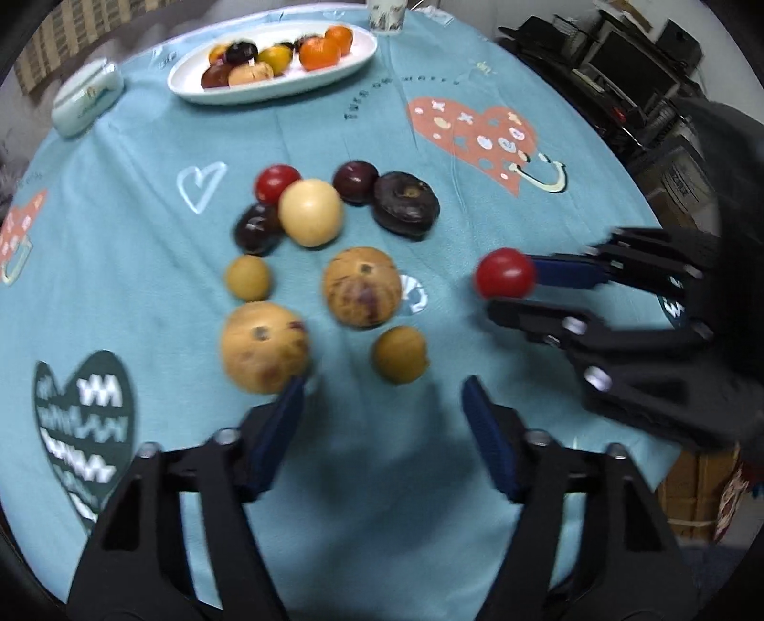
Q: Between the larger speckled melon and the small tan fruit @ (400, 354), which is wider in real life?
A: the larger speckled melon
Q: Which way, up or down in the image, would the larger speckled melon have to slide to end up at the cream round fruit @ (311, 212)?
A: up
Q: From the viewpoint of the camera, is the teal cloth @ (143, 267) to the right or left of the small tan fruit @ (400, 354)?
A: left
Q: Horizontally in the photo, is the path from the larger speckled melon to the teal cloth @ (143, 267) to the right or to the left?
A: left
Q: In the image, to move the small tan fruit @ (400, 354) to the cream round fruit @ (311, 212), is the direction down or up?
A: up
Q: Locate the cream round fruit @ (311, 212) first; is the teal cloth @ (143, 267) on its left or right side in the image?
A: left
